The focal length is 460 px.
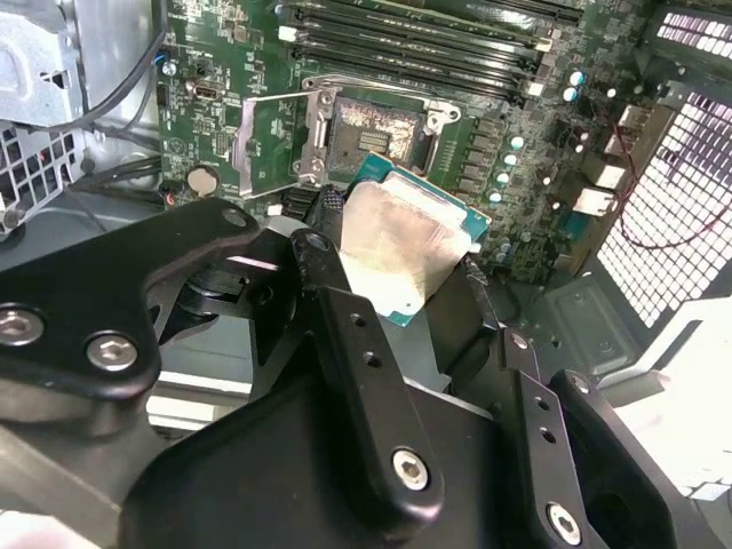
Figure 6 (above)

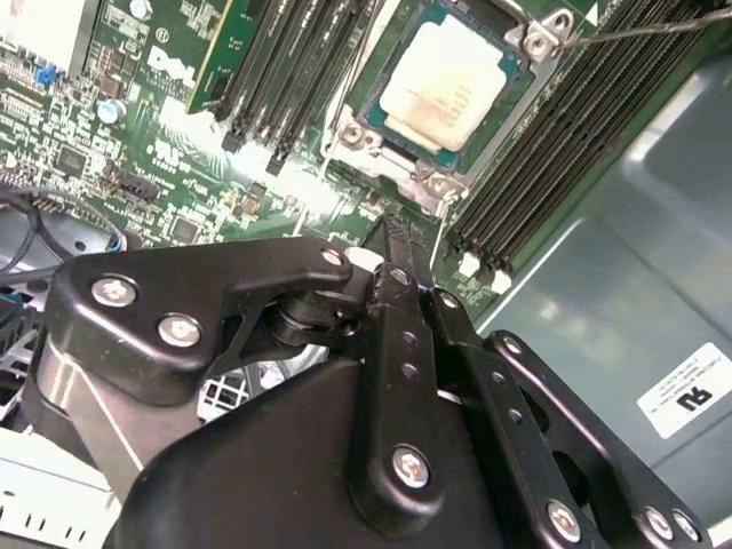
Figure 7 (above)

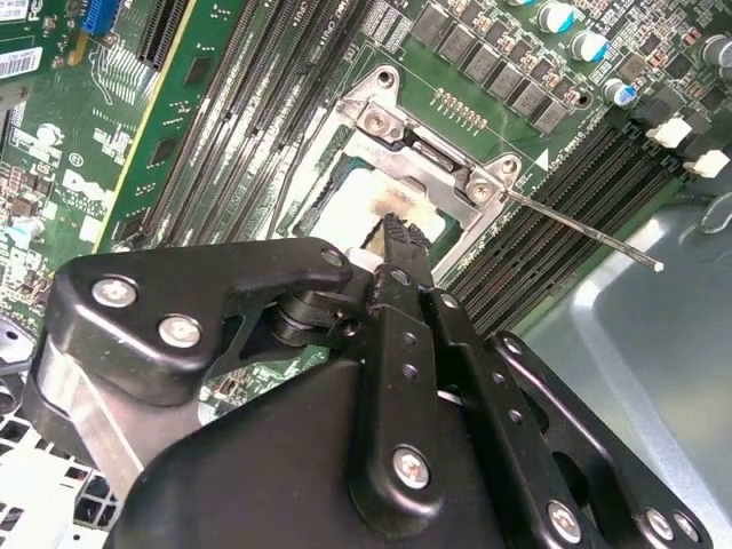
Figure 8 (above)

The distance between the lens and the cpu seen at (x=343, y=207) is 17.2 centimeters.
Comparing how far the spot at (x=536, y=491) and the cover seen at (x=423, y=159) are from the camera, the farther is the cover seen at (x=423, y=159).
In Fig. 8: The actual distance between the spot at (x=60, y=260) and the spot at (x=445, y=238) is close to 16.6 centimeters.
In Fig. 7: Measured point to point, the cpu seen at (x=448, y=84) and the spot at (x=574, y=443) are 14.6 centimeters apart.
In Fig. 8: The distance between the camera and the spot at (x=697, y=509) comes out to 12.4 centimeters.
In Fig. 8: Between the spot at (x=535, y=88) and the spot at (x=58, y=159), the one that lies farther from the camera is the spot at (x=58, y=159).
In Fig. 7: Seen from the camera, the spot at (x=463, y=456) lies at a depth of 7.9 centimeters.
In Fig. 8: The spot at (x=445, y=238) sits 18.3 centimeters from the camera.
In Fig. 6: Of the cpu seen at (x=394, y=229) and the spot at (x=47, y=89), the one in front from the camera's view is the cpu seen at (x=394, y=229).
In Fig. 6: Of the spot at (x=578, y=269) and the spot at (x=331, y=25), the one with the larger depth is the spot at (x=578, y=269).
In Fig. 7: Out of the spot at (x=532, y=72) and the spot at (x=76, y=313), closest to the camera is the spot at (x=76, y=313).
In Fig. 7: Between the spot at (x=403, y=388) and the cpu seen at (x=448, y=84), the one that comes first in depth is the spot at (x=403, y=388).
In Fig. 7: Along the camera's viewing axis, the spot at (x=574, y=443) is 9.9 centimeters out.
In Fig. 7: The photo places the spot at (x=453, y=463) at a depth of 7.6 centimeters.
